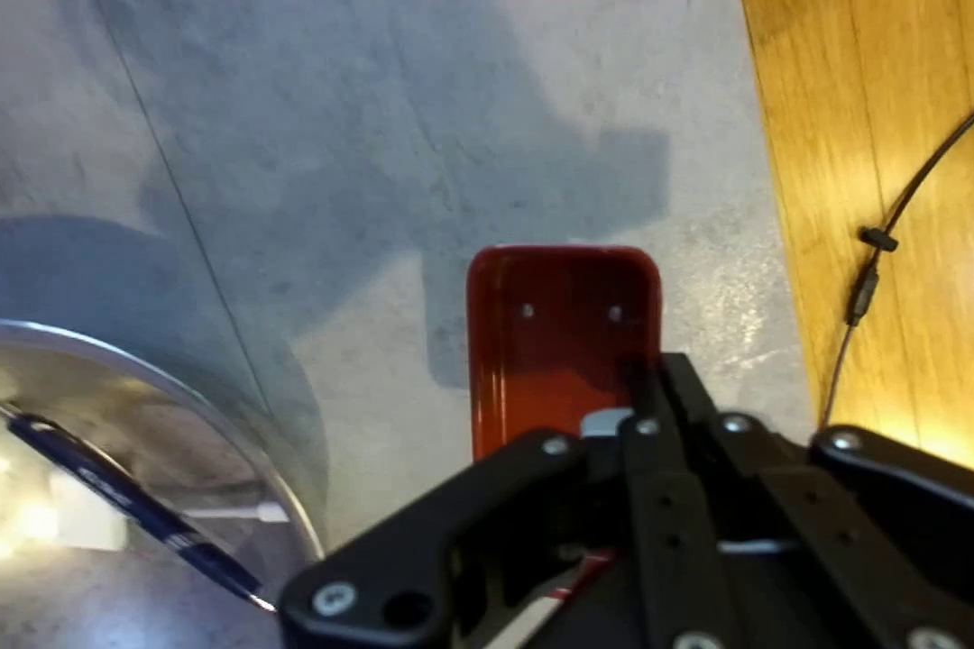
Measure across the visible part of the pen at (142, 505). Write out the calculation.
True span: about 12.6 cm
Opposite edges: (2, 401), (262, 594)
Span in the image = sqrt((262 - 2)^2 + (594 - 401)^2) = 324 px
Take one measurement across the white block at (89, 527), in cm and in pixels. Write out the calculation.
True span: about 3.6 cm
Opposite edges: (51, 500), (121, 550)
Span in the image = sqrt((121 - 51)^2 + (550 - 500)^2) = 86 px
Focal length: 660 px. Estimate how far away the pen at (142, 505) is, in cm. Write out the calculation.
Distance from the camera = focal length * true span / span in the image = 660 * 12.6 / 324 = 25.7 cm
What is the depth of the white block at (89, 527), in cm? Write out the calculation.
Distance from the camera = focal length * true span / span in the image = 660 * 3.6 / 86 = 27.6 cm
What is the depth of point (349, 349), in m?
0.275
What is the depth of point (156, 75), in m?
0.250
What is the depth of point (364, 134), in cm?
25.1
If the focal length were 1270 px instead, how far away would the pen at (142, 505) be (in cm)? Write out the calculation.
Distance from the camera = focal length * true span / span in the image = 1270 * 12.6 / 324 = 49.4 cm
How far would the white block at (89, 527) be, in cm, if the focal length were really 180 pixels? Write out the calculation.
Distance from the camera = focal length * true span / span in the image = 180 * 3.6 / 86 = 7.5 cm
